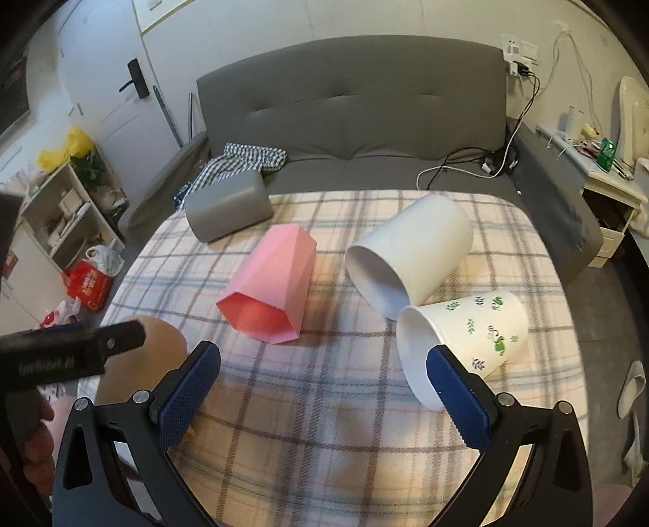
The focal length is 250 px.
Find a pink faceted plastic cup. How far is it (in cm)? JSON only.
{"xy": [271, 288], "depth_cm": 17.1}
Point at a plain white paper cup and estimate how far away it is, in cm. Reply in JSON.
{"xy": [410, 259], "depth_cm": 15.9}
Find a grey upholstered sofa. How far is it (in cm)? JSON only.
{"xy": [365, 121], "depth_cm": 71.7}
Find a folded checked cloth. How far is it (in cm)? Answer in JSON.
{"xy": [239, 158], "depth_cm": 85.3}
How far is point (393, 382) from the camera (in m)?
0.17
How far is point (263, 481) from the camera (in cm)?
13.1
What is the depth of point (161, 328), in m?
0.17
